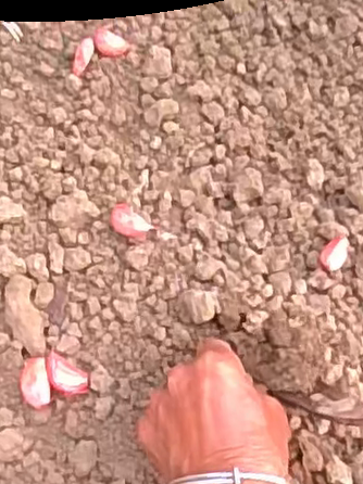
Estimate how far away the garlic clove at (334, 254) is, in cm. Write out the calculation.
Edge pixels: (344, 236), (325, 270)
True span ≈ 2.6 cm
Span in pixels = √((344 − 325)² + (270 − 236)²) = 39 px
Focal length ≈ 710 px
Distance = focal length × true span ÷ span in pixels = 710 × 2.6 ÷ 39 = 47.3 cm
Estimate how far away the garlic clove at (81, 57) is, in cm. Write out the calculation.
Edge pixels: (91, 37), (74, 74)
True span ≈ 3.2 cm
Span in pixels = √((91 − 74)² + (74 − 37)²) = 41 px
Distance = focal length × true span ÷ span in pixels = 710 × 3.2 ÷ 41 = 55.4 cm
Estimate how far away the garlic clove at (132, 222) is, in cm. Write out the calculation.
Edge pixels: (111, 208), (145, 239)
True span ≈ 3.2 cm
Span in pixels = √((145 − 111)² + (239 − 208)²) = 46 px
Distance = focal length × true span ÷ span in pixels = 710 × 3.2 ÷ 46 = 49.4 cm
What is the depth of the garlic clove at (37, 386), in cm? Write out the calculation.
Edge pixels: (29, 358), (40, 409)
True span ≈ 3.4 cm
Span in pixels = √((40 − 29)² + (409 − 358)²) = 52 px
Distance = focal length × true span ÷ span in pixels = 710 × 3.4 ÷ 52 = 46.4 cm
